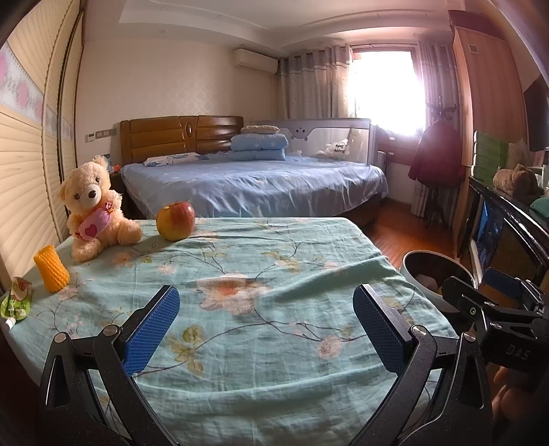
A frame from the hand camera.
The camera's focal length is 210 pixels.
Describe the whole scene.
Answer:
A bedroom is seen past two black gripper fingers, with a table in front covered by a pale green floral cloth. A teddy bear, a red and yellow apple-like object, an orange ridged item and a colourful wrapper sit toward the left and back of the table. Behind it are a large bed with a blue-grey cover, a bright curtained window and a wall-mounted air conditioner.
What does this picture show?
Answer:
It shows a gripper's view over a flower-patterned tablecloth with a few items on it, in a bedroom with a large bed.
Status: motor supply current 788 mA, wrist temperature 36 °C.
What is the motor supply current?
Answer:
The motor supply current is 788 mA.
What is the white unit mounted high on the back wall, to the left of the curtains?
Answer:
An air conditioner
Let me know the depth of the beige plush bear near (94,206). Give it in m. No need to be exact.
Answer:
roughly 0.3 metres
